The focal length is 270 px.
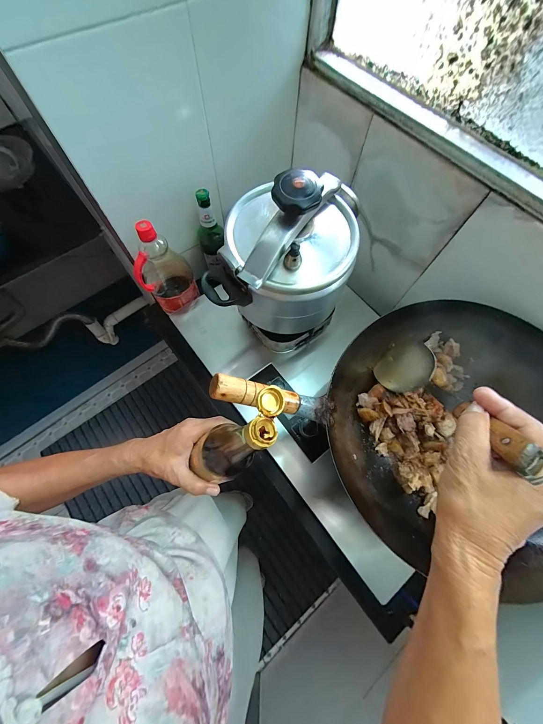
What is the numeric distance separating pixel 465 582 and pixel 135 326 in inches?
56.41

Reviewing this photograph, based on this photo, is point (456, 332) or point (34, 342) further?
point (34, 342)

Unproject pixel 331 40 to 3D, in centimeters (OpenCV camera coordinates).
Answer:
(11.6, -61.6, 52.1)

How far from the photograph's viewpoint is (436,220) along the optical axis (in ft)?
1.666

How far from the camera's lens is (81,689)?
0.522 feet

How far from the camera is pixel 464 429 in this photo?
224mm

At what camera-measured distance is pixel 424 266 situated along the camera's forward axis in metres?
0.597

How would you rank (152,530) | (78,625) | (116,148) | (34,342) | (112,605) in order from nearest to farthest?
1. (78,625)
2. (112,605)
3. (152,530)
4. (116,148)
5. (34,342)

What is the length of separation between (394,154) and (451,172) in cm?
11.4

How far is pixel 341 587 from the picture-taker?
1.080 metres

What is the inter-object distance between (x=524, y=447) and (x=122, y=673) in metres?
0.337

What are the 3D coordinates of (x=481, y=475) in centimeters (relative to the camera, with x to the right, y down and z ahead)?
(15.4, 8.3, 19.9)

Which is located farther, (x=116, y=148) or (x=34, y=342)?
(x=34, y=342)

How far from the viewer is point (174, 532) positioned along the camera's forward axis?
0.388 meters

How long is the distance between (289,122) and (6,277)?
0.802 m

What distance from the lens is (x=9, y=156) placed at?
0.687m

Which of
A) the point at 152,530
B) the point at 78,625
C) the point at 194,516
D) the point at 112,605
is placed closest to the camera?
the point at 78,625

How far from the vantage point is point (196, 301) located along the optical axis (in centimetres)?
72.6

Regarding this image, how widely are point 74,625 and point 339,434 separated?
0.371 m

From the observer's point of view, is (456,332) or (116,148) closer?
(456,332)

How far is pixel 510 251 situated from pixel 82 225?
1.102 meters

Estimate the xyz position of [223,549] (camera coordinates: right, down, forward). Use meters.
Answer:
(-0.078, 0.304, 0.440)

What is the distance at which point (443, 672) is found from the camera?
179 mm
